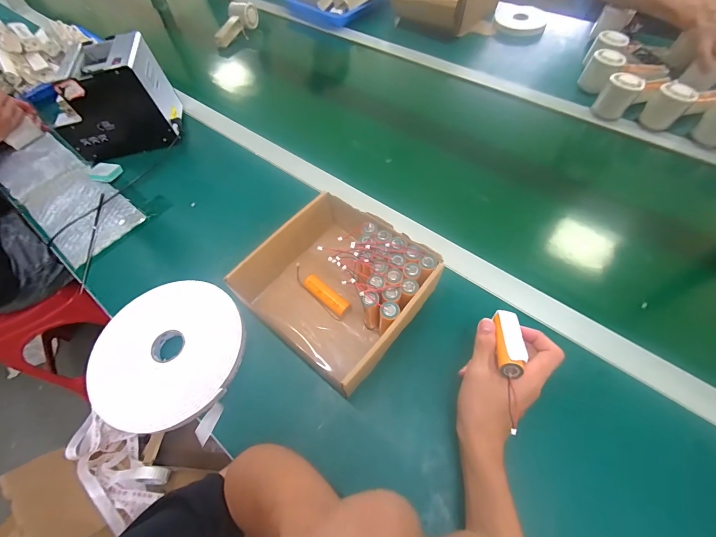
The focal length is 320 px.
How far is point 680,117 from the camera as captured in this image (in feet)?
1.866

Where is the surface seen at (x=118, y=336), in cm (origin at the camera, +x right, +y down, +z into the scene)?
(-31.1, 8.8, 40.9)

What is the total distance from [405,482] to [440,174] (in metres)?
0.968

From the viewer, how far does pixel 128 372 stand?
385 millimetres

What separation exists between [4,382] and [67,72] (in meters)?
1.316

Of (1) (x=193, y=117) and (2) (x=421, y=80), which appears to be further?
(2) (x=421, y=80)

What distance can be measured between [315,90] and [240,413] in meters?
1.458

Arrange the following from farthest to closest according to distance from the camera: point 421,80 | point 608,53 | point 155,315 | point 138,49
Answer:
1. point 421,80
2. point 608,53
3. point 138,49
4. point 155,315

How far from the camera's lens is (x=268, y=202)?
61.2cm

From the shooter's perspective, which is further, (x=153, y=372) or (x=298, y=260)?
(x=298, y=260)

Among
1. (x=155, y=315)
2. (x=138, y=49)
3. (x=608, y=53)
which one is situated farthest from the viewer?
(x=608, y=53)

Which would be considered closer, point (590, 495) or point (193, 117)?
point (590, 495)

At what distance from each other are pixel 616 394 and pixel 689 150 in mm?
515

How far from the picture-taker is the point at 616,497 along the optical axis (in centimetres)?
32.8

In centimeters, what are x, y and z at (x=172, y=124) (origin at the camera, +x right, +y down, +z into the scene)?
(-35.4, -27.5, 60.2)

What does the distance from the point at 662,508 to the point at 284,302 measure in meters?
0.459

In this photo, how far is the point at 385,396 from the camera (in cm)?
36.7

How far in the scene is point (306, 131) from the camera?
1531 mm

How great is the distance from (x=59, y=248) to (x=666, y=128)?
1.069 metres

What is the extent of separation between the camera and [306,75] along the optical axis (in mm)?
1453

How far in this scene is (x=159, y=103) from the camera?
0.574 meters

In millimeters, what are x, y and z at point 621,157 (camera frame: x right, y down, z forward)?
(564, -238, 675)

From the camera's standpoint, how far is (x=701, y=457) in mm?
313
